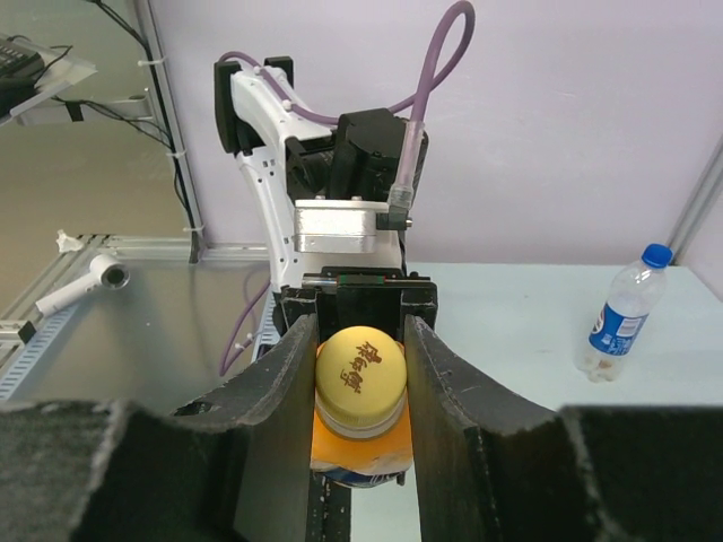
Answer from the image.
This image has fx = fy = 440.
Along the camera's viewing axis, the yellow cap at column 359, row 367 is 0.13 meters out.
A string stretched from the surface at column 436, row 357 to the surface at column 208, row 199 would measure 0.87 meters.
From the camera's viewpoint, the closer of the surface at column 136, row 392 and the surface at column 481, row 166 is the surface at column 136, row 392.
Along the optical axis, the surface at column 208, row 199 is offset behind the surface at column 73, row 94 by 0.16 meters.
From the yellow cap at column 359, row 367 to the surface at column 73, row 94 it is 0.84 meters.
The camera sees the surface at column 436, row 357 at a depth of 0.10 meters.
